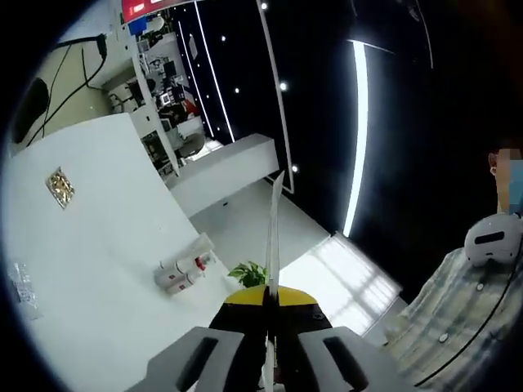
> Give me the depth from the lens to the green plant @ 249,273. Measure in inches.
48 inches
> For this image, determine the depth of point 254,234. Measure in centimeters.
327 centimeters
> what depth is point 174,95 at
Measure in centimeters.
345 centimeters
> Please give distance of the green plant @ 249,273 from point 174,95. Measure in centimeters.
484 centimeters
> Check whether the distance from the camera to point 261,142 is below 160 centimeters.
no
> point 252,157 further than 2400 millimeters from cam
yes
